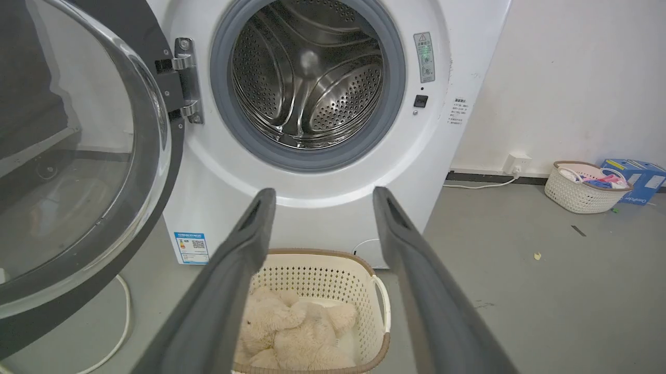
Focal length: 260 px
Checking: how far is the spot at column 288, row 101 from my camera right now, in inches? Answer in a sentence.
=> The distance from the camera to the spot at column 288, row 101 comes out to 31.9 in.
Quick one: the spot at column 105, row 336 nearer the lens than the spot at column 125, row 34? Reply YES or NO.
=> NO
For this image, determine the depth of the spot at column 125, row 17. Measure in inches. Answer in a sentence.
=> The distance between the lens and the spot at column 125, row 17 is 11.4 in.
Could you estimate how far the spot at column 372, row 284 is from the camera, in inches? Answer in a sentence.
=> The spot at column 372, row 284 lies at roughly 20.4 in from the camera.
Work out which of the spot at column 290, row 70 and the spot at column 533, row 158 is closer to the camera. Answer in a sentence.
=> In this photo, of the spot at column 290, row 70 and the spot at column 533, row 158, the one closer to the camera is the spot at column 290, row 70.
